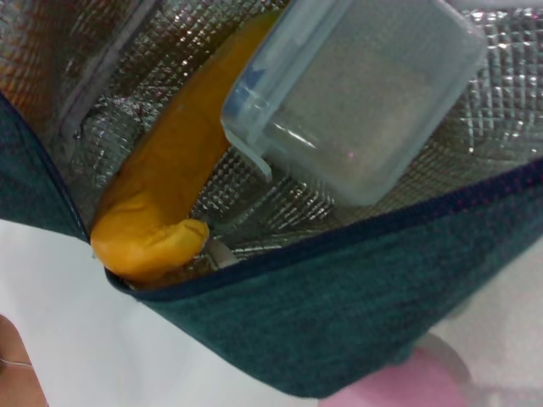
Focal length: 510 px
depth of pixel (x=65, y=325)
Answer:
roughly 35.5 centimeters
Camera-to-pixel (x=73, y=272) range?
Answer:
roughly 36.1 centimeters
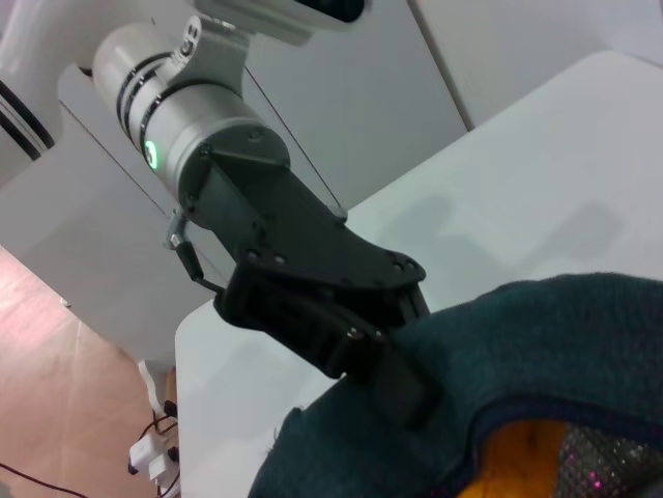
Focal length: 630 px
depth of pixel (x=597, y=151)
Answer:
roughly 56.9 centimeters
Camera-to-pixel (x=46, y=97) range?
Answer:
roughly 39.6 centimeters
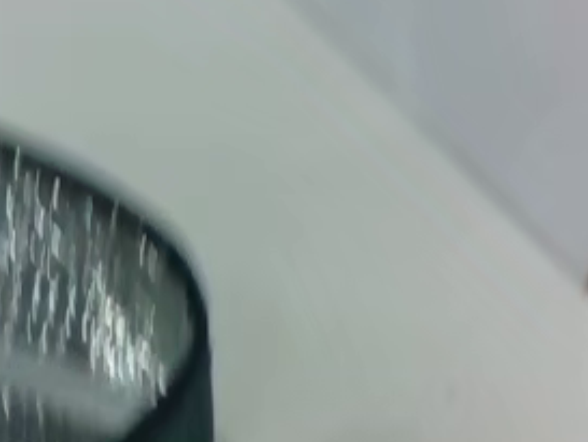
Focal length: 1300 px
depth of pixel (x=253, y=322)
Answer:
roughly 43.7 centimeters
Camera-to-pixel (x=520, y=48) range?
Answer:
roughly 42.8 centimeters
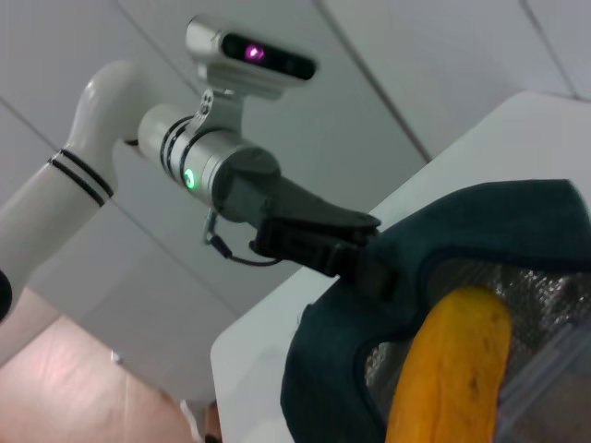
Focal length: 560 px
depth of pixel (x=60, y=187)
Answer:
roughly 50.1 centimeters
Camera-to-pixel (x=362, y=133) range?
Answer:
roughly 140.5 centimeters
